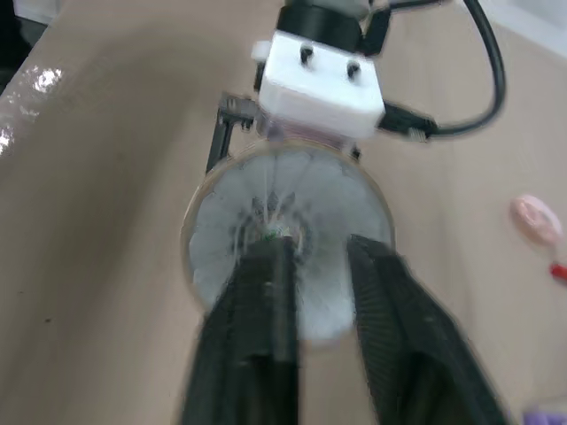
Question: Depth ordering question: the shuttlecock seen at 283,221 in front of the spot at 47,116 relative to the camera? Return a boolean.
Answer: true

